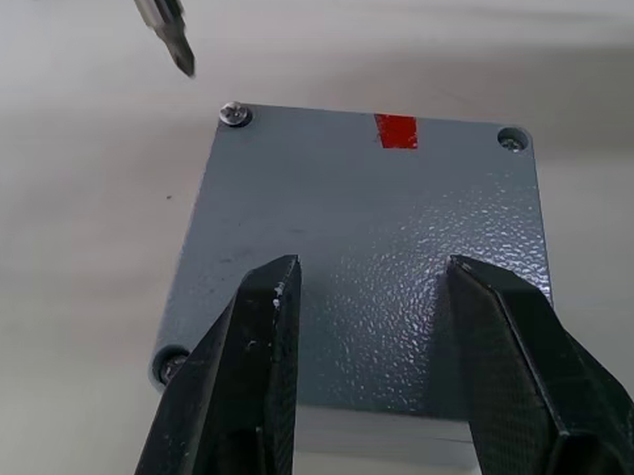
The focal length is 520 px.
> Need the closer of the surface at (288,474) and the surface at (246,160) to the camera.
surface at (288,474)
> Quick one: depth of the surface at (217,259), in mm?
107
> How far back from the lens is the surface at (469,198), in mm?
113
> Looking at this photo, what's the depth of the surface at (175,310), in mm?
102
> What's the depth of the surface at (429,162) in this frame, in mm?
119
